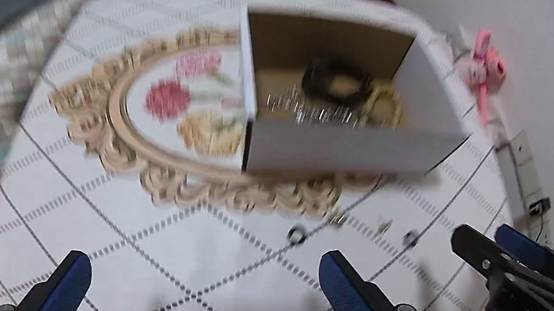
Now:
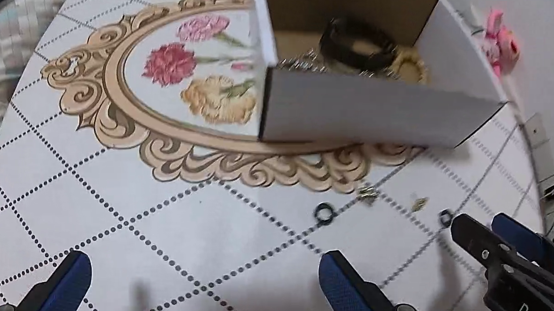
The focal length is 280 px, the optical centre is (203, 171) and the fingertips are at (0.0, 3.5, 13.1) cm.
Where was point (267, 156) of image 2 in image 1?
[249, 185]
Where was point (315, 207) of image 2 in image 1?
[289, 230]
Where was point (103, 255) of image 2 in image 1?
[108, 266]
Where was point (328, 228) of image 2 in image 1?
[300, 248]
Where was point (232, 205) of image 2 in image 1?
[218, 227]
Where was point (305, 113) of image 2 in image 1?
[282, 151]
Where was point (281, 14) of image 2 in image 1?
[268, 53]
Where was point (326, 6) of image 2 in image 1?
[310, 46]
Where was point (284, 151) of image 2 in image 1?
[265, 180]
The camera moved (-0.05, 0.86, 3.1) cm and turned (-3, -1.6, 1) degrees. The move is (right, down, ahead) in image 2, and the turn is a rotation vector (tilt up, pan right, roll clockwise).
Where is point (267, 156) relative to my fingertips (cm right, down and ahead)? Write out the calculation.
Same point in image 1: (249, 185)
Lens distortion: too large to triangulate
Depth by eye ≈ 17.6 cm
Right of the camera = (x − centre x) × depth / focal length = (267 − 203) × 17.6 / 280 = 4.0 cm
Down from the camera = (y − centre y) × depth / focal length = (156 − 171) × 17.6 / 280 = -0.9 cm
From the fingertips = (right, down, depth) − fingertips = (4.0, -0.9, 17.6) − (0.0, 3.5, 13.1) = (4.0, -4.4, 4.5) cm
Is that point where the fingertips would close? no
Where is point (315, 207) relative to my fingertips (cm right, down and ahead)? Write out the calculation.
Same point in image 1: (289, 230)
Lens distortion: too large to triangulate
Depth by eye ≈ 16.0 cm
Right of the camera ≈ 6.8 cm
Down from the camera ≈ 2.2 cm
From the fingertips = (right, down, depth) − fingertips = (6.8, 2.2, 16.0) − (0.0, 3.5, 13.1) = (6.8, -1.3, 2.9) cm
Is that point where the fingertips would close? no
